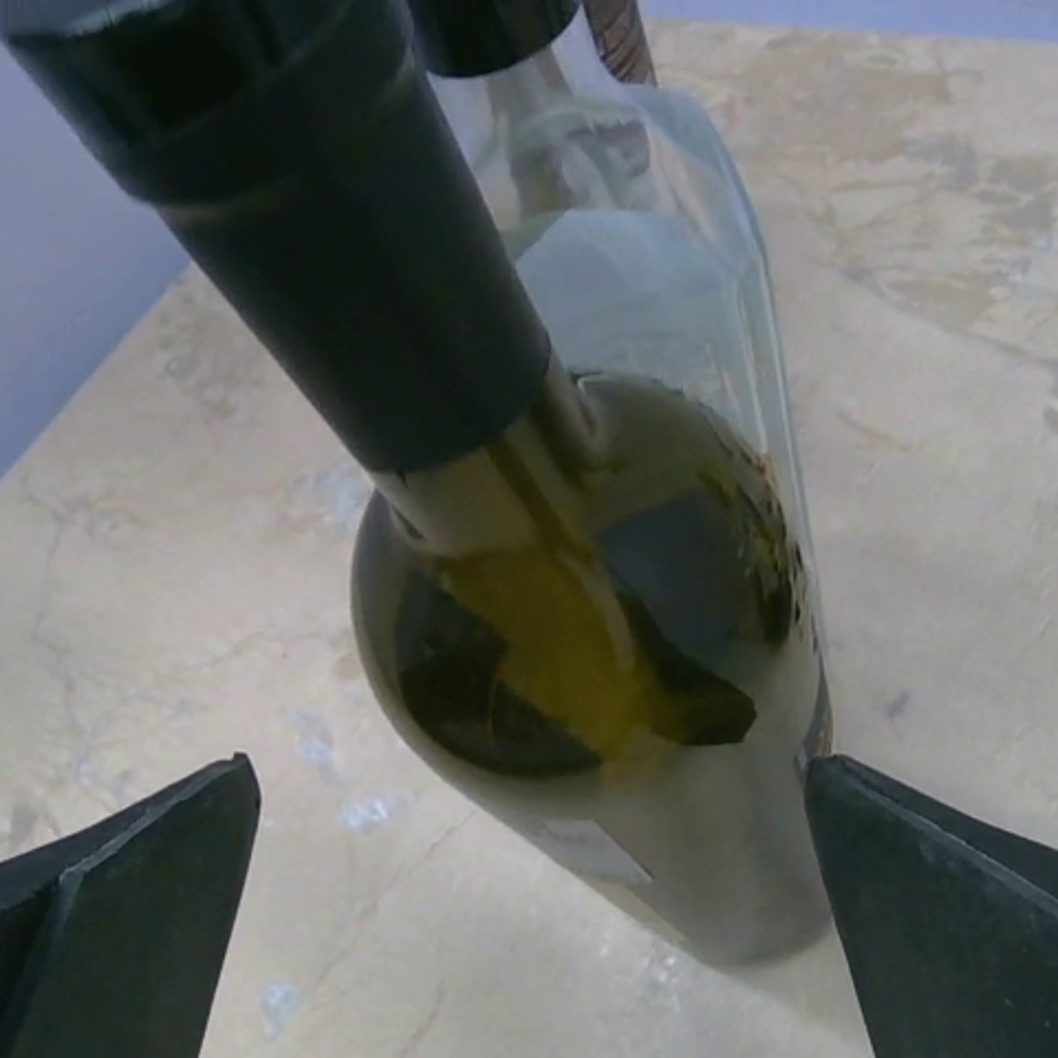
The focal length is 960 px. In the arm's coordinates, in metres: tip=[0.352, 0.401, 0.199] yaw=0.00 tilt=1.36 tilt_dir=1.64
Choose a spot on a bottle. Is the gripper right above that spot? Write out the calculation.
Bottle: pixel (585, 622)
Spot straight below the gripper: (531, 776)
Offset right in the picture ≈ 0.015 m
Offset up in the picture ≈ 0.013 m
Picture right, in the arm's axes = (cos(yaw), sin(yaw)) = (cos(0.00), sin(0.00)) = (1.000, 0.000)
Picture up, in the arm's axes = (-sin(yaw), cos(yaw)) = (0.000, 1.000)
Move = offset right × picture right + offset up × picture up = 0.015 × (1.000, 0.000) + 0.013 × (0.000, 1.000) = (0.015, 0.013) m
Goal = tip + move = (0.352, 0.401) + (0.015, 0.013) = (0.367, 0.414) m
Length of the move = √(0.015² + 0.013²) = 0.01985 m
Lined up (within 0.02 m)? 0.01985 < 0.02, so yes
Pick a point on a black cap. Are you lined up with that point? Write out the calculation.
Black cap: pixel (245, 104)
Spot straight below the gripper: (531, 776)
Offset right in the picture ≈ 0.014 m, ignoring height (the point only appears left of the landing spot because of the viewpoint)
Offset up in the picture ≈ 0.013 m
Picture right, in the arm's axes = (cos(yaw), sin(yaw)) = (cos(0.00), sin(0.00)) = (1.000, 0.000)
Picture up, in the arm's axes = (-sin(yaw), cos(yaw)) = (0.000, 1.000)
Move = offset right × picture right + offset up × picture up = 0.014 × (1.000, 0.000) + 0.013 × (0.000, 1.000) = (0.014, 0.013) m
Goal = tip + move = (0.352, 0.401) + (0.014, 0.013) = (0.366, 0.414) m
Length of the move = √(0.014² + 0.013²) = 0.019 m
Lined up (within 0.02 m)? 0.019 < 0.02, so yes
